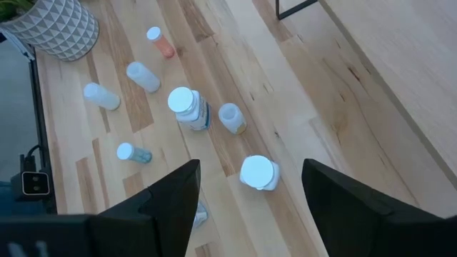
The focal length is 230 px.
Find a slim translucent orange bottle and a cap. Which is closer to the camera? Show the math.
Slim translucent orange bottle: at (154, 35), depth ≈ 40.6 cm
Cap: at (180, 97), depth ≈ 33.2 cm
Compare the depths: 33.2 < 40.6
Answer: cap
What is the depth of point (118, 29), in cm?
51.4
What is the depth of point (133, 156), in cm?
36.5
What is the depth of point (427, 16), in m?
0.220
